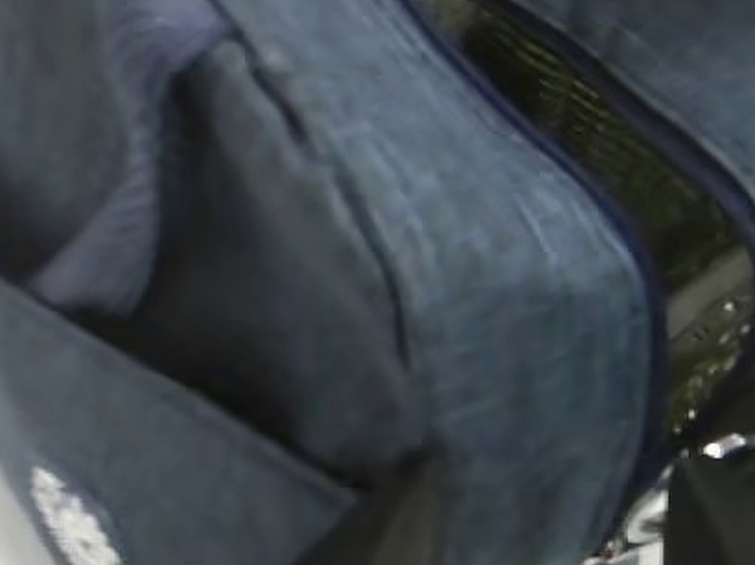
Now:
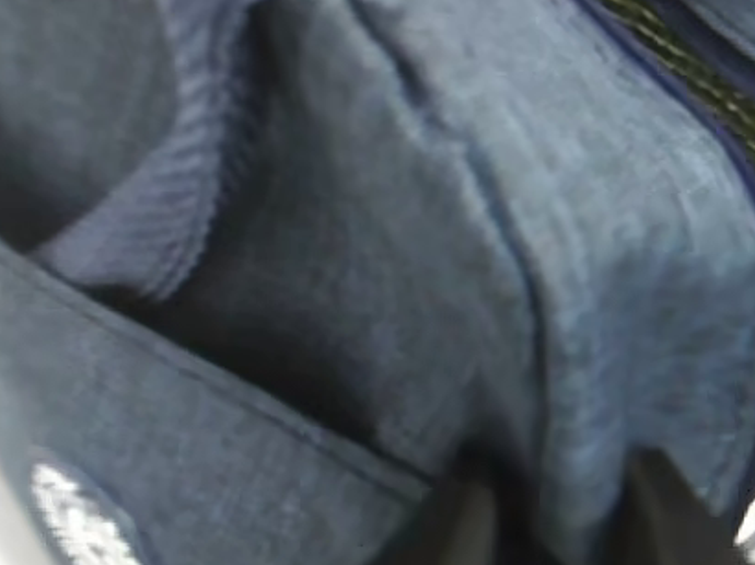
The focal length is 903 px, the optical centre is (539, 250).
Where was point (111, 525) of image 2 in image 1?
[92, 519]
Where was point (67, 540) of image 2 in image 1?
[61, 538]
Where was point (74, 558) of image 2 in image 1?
[68, 554]
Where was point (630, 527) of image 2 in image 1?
on the gripper
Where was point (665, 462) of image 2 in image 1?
on the gripper
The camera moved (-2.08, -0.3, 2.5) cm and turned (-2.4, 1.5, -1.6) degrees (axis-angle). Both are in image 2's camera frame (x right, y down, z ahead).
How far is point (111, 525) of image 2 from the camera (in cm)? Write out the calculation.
In image 1: (92, 519)
Lens distortion: small
Without the rotation = (92, 519) rotated by (2.4, -1.5, 1.6) degrees = (61, 469)
Shift in y = 469 − 525 = -56 px
Pixels from centre = 469 − 250 = 219 px
Depth = (focal length × move down − pixels from centre × move ahead) ÷ shift = (903 × (-0.3) − 219 × 2.5) ÷ (-56) = (-270.9 − 547.5) ÷ (-56) = -818.4 ÷ (-56) = 14.6 cm
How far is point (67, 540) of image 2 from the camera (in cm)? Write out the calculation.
In image 1: (61, 538)
Lens distortion: small
Without the rotation = (61, 538) rotated by (2.4, -1.5, 1.6) degrees = (29, 487)
Shift in y = 487 − 540 = -53 px
Pixels from centre = 487 − 250 = 237 px
Depth = (focal length × move down − pixels from centre × move ahead) ÷ shift = (903 × (-0.3) − 237 × 2.5) ÷ (-53) = (-270.9 − 592.5) ÷ (-53) = -863.4 ÷ (-53) = 16.3 cm
